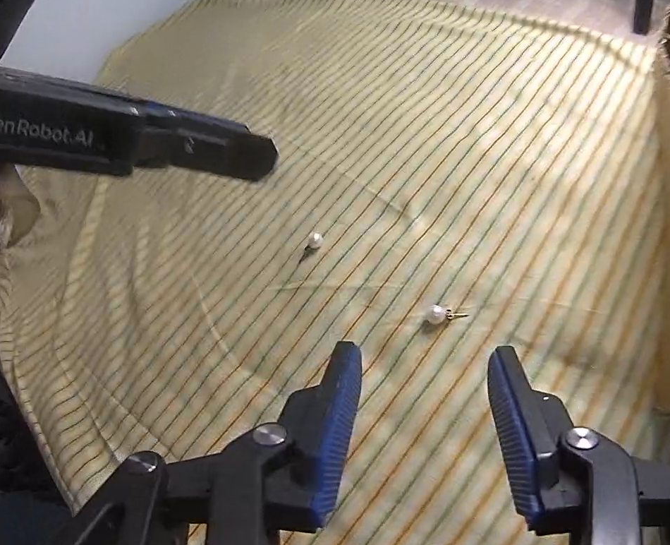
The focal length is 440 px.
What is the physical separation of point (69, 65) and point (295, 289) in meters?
0.47

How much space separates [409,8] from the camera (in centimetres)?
34.0

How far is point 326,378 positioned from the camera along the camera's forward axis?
10.5cm

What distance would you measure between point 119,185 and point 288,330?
218 mm

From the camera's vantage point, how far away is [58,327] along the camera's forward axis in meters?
0.27

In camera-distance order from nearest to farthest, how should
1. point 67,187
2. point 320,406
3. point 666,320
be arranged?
point 320,406, point 666,320, point 67,187

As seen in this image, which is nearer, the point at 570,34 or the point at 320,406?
the point at 320,406

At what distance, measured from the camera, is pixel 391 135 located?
0.860 ft

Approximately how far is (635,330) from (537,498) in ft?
0.46

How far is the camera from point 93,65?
459 mm

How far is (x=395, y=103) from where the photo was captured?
0.914 feet

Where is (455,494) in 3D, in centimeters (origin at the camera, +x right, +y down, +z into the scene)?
(4.5, 9.2, 15.6)

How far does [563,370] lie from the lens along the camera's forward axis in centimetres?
16.6

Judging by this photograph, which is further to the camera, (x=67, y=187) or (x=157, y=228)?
(x=67, y=187)

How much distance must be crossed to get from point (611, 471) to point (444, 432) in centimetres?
11.5

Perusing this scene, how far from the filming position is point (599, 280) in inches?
6.99

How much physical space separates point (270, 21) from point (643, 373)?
0.44m

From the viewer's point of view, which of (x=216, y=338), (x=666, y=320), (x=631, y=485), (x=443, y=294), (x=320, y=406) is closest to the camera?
(x=631, y=485)

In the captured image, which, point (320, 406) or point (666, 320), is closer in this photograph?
point (320, 406)

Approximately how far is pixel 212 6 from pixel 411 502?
55.7cm

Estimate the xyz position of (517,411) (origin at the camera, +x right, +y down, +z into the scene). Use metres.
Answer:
(0.038, 0.031, 0.085)

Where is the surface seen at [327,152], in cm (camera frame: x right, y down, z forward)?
(-0.6, -7.6, 27.2)

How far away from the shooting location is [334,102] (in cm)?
29.7
